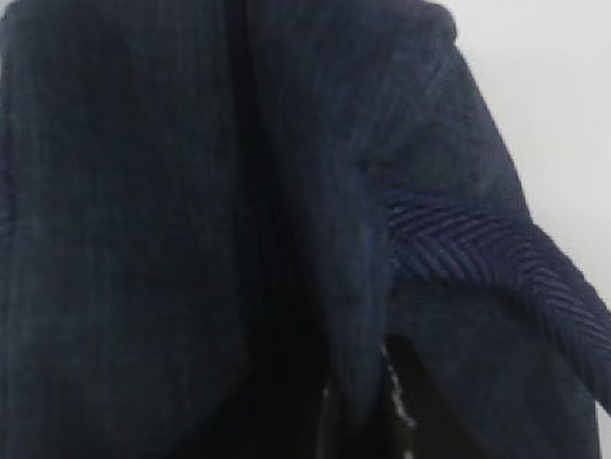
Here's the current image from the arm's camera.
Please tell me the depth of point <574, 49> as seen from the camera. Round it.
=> 26 centimetres
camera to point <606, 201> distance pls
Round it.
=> 24 centimetres
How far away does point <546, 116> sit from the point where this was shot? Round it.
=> 25 centimetres
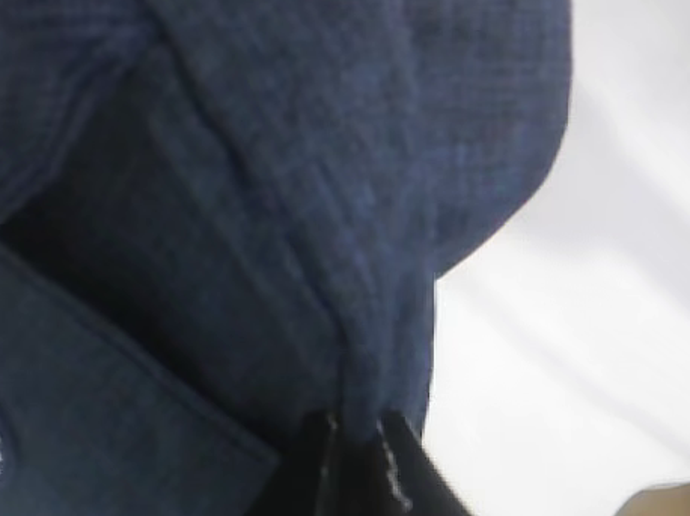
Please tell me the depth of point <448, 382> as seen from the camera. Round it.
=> 27 centimetres
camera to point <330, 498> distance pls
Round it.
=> 10 centimetres
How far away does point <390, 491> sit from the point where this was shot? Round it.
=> 9 centimetres
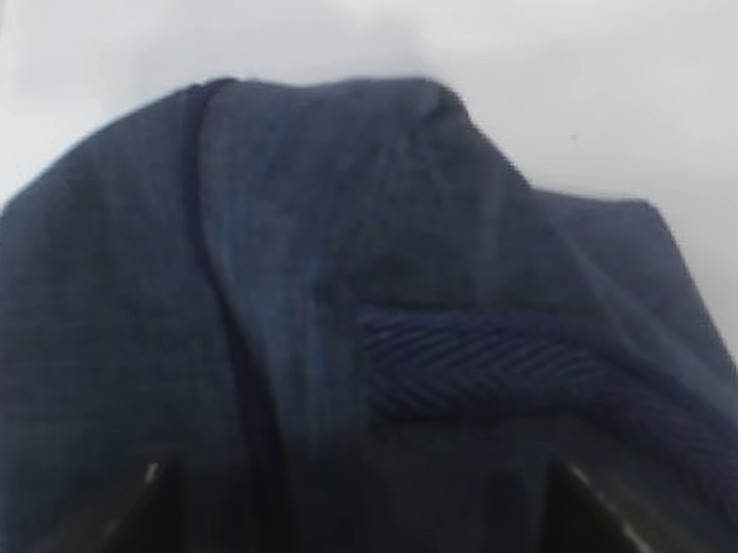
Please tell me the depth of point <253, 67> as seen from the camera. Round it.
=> 34 centimetres
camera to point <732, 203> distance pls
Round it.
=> 23 centimetres
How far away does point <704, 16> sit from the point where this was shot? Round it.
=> 24 centimetres
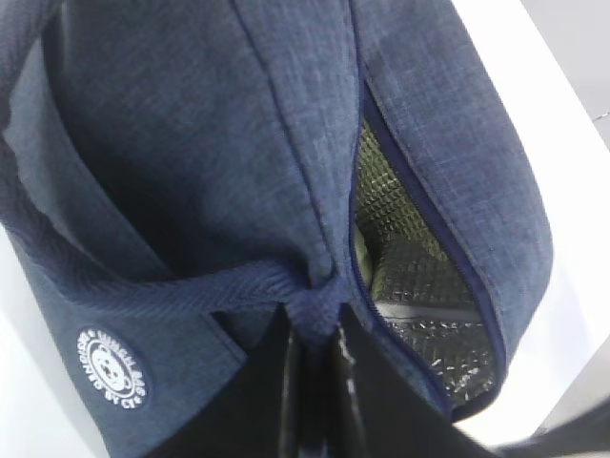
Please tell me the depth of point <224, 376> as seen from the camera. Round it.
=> 13 centimetres
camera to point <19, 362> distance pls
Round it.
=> 20 centimetres
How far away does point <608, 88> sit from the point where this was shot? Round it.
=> 51 centimetres
